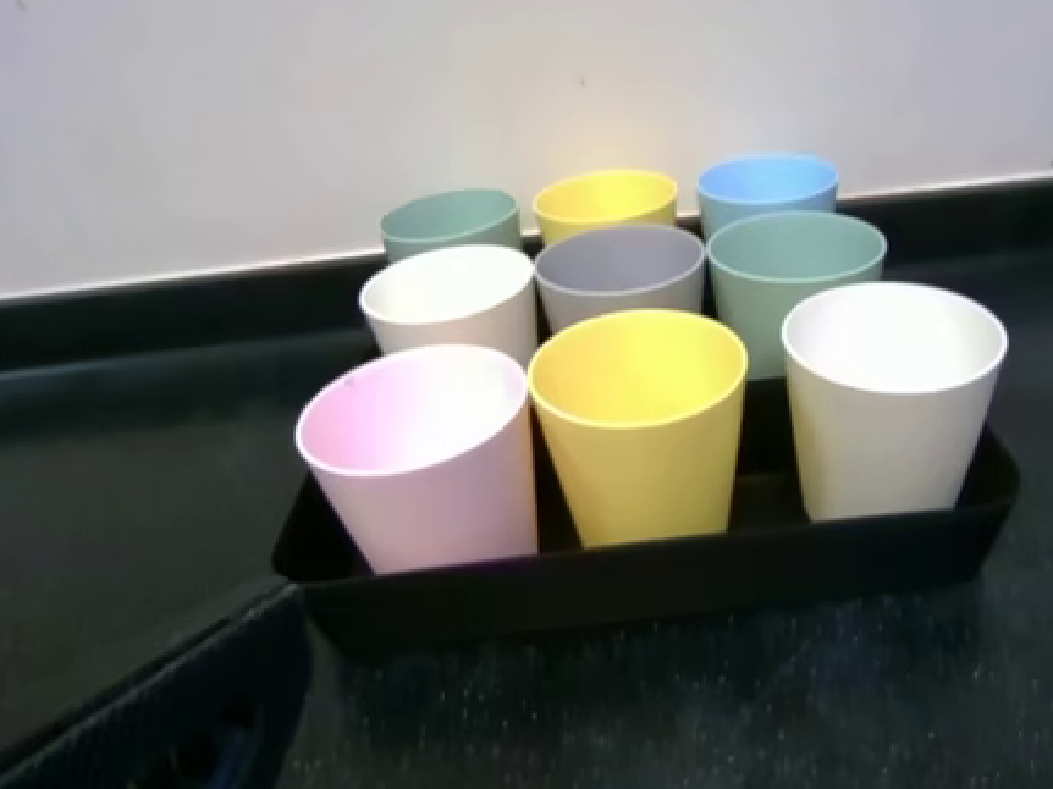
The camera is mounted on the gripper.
the pink cup at (411, 431) physical width: 6.4 centimeters
width (the white cup at (895, 345)): 6.3 centimeters
the yellow cup at (641, 370) breadth: 6.2 centimeters
distance between the yellow cup at (641, 370) and the white cup at (895, 345): 9.4 centimeters
